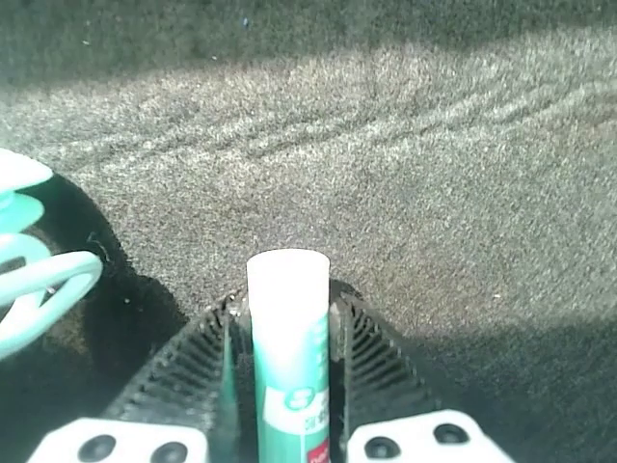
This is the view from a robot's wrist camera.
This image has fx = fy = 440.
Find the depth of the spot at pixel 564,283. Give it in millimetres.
145 mm
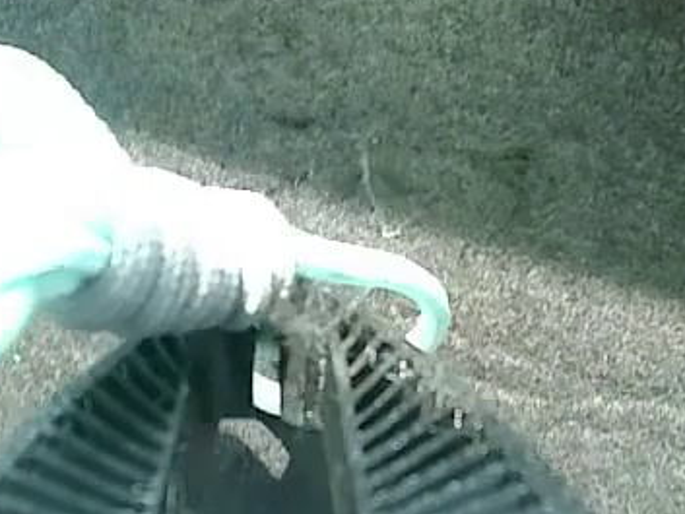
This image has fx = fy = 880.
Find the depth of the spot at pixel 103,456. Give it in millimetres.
97 mm
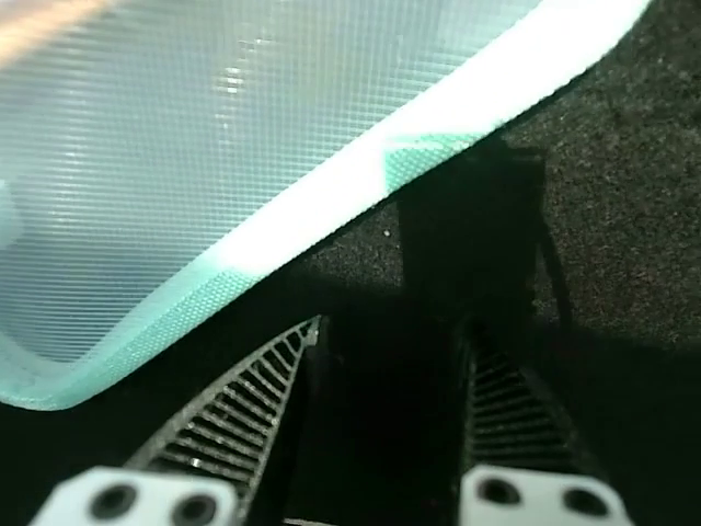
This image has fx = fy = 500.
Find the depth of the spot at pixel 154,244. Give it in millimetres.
149 mm
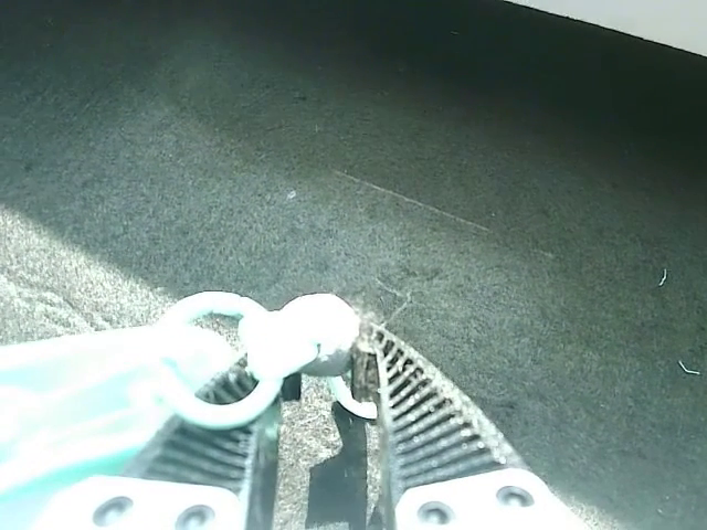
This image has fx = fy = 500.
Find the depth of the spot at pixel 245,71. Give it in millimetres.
249 mm
